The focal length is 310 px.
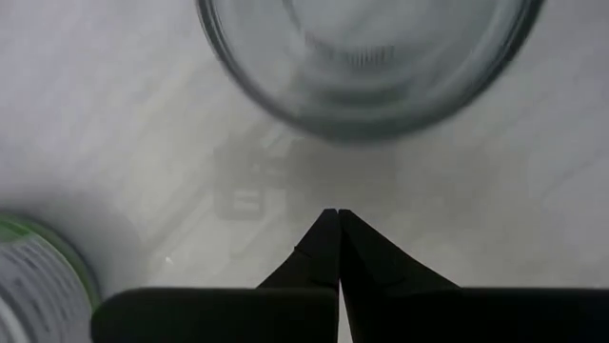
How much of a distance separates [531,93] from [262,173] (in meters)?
0.101

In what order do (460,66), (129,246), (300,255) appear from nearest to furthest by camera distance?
(300,255) → (460,66) → (129,246)

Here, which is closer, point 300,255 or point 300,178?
point 300,255

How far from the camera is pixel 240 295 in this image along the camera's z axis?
0.035m

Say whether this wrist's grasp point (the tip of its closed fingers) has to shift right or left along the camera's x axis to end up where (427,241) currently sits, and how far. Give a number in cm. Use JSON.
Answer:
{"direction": "right", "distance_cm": 3.7}

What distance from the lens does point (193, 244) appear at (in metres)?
0.130

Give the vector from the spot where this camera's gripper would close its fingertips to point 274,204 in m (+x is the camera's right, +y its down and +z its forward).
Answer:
(-0.023, -0.007, 0.013)

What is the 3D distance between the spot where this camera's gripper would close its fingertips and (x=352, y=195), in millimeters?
17

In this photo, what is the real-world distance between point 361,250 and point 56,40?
13.5 centimetres

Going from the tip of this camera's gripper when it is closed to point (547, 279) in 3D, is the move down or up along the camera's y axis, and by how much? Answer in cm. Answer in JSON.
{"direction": "down", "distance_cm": 2.2}

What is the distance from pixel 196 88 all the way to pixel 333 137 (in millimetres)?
55

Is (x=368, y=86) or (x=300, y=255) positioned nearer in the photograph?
(x=300, y=255)

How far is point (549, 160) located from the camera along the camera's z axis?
11.1cm

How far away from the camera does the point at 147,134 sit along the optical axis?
0.397 feet

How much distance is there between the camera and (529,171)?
112 millimetres

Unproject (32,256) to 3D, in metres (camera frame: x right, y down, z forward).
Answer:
(-0.106, 0.032, 0.118)

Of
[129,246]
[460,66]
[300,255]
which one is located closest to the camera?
[300,255]

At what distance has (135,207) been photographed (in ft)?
0.420

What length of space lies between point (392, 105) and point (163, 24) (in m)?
0.089

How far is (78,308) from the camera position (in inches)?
4.96

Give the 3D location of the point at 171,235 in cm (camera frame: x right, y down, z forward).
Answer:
(-5.7, 2.6, 12.9)

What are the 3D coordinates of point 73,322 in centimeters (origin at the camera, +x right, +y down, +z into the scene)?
(-9.5, 6.0, 12.4)

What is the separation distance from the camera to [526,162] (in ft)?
0.366

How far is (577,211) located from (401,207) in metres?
0.065

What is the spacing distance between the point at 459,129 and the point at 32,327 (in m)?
0.169

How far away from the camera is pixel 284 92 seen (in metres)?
0.117

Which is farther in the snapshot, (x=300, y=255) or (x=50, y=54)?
(x=50, y=54)
